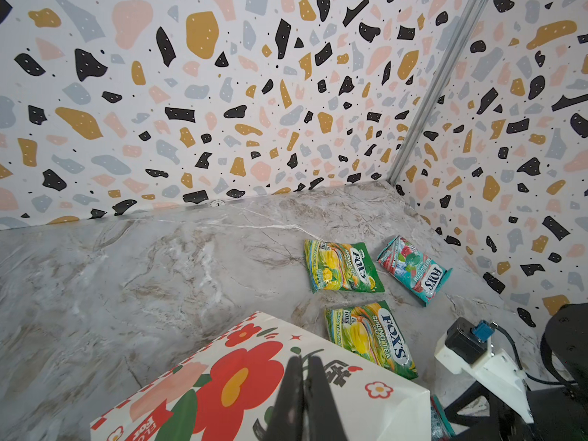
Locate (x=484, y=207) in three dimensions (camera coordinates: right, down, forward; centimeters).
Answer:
(52.6, -3.2, 64.6)

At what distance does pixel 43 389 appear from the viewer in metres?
0.339

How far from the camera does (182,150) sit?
1.834ft

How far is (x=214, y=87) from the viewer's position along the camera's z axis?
0.504 m

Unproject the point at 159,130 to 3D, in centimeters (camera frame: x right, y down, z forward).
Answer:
(-26.5, -16.5, 51.6)

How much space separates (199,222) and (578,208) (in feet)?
2.723

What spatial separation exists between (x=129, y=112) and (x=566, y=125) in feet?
2.855

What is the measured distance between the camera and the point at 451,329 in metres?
0.250

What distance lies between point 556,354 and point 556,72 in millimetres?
611

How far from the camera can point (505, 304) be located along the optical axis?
0.562 metres

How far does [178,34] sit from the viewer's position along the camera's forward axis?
43.5 centimetres

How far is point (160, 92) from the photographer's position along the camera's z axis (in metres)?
0.476

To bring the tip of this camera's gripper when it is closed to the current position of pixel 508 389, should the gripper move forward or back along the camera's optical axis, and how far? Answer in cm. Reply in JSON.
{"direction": "forward", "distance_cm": 13.5}

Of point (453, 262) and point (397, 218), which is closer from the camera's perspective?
point (453, 262)

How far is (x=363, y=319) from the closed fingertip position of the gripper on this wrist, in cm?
38.9

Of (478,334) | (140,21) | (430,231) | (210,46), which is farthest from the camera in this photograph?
(430,231)

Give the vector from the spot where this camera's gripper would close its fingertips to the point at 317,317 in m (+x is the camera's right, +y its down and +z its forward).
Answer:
(0.042, 0.121, 0.378)

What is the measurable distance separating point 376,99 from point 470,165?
1.038 feet

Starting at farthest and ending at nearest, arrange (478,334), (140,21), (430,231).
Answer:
1. (430,231)
2. (140,21)
3. (478,334)

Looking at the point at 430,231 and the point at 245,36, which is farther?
the point at 430,231

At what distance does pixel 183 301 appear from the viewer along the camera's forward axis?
1.482ft

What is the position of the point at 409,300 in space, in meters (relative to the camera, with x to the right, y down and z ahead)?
(0.259, 0.168, 0.529)

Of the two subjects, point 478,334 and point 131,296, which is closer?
point 478,334

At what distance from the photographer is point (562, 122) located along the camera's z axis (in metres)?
0.497

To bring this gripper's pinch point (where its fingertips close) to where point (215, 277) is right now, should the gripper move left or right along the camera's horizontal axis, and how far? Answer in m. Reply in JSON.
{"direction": "left", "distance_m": 0.159}

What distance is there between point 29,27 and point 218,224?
1.258 ft

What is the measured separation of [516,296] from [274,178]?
71.0 cm
